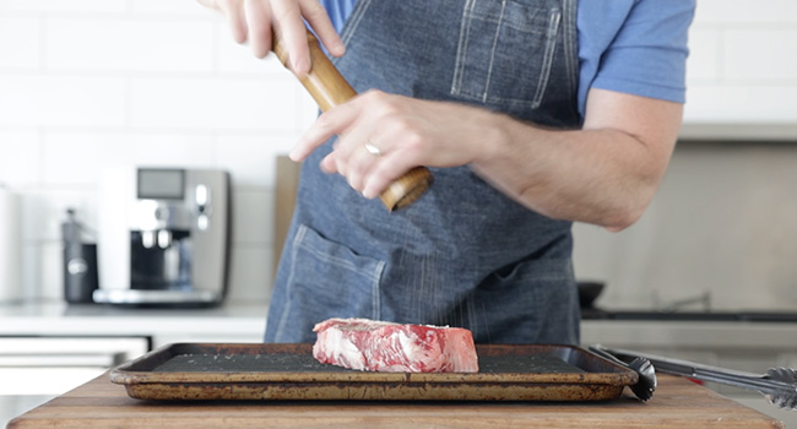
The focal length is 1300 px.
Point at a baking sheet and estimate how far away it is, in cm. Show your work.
Pixel: (353, 384)
Endpoints: (110, 373), (636, 376)
Size in the image = sqrt((636 - 110)^2 + (376 - 373)^2) = 526 px
Real size: about 41.7 cm
Depth = focal length * real size / size in the image = 1300 * 41.7 / 526 = 103.1 cm
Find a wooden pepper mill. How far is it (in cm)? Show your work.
Pixel: (339, 94)
Endpoints: (275, 32), (416, 199)
Size in the image = sqrt((416 - 275)^2 + (199 - 32)^2) = 219 px
Real size: about 19.4 cm
Depth = focal length * real size / size in the image = 1300 * 19.4 / 219 = 115.2 cm
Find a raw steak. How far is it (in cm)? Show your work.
Pixel: (394, 347)
Endpoints: (315, 341), (475, 353)
Size in the image = sqrt((475 - 315)^2 + (353 - 341)^2) = 160 px
Real size: about 13.8 cm
Depth = focal length * real size / size in the image = 1300 * 13.8 / 160 = 112.1 cm
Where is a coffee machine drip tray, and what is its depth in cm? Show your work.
Pixel: (157, 298)
Endpoints: (92, 297), (221, 298)
Size in the image = sqrt((221 - 92)^2 + (298 - 297)^2) = 129 px
Real size: about 22.1 cm
Depth = focal length * real size / size in the image = 1300 * 22.1 / 129 = 222.7 cm
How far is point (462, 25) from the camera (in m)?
1.413
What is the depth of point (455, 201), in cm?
141.6
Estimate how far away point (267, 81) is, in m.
2.492
